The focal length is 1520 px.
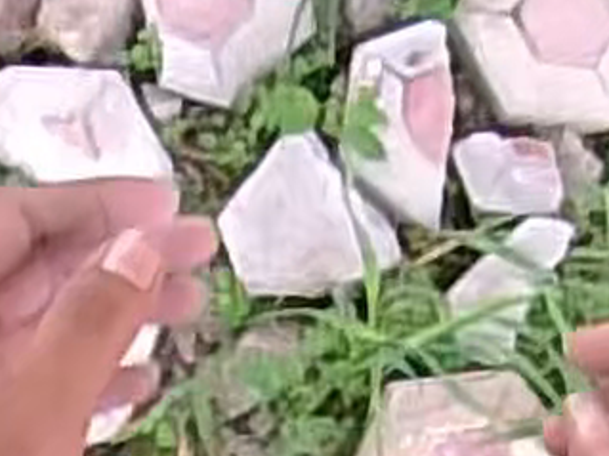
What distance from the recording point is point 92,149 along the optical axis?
4.756ft

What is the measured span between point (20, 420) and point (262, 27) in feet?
3.720

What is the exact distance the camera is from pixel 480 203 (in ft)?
4.679

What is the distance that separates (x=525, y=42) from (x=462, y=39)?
0.201 ft

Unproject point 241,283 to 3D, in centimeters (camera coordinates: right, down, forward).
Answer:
(-5.7, 5.0, 139.8)

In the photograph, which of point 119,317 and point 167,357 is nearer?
point 119,317

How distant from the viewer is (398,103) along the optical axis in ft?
4.710

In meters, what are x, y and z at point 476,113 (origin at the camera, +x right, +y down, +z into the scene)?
(0.166, -0.111, 1.467)

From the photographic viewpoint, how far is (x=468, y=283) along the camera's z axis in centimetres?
139.5

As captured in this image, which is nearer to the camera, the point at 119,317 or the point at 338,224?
the point at 119,317

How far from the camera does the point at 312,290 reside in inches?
54.82

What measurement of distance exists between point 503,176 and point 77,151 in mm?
402

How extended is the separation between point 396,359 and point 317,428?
9.6 centimetres

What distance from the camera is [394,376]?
1357 millimetres

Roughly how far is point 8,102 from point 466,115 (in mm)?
438

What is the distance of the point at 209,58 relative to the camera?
144.5 cm

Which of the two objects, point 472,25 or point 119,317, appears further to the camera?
point 472,25

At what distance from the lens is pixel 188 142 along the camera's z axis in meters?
1.459

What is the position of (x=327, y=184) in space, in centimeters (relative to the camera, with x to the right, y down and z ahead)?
(2.1, -4.0, 139.7)

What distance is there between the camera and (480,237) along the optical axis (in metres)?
1.416

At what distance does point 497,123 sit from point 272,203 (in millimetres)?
238
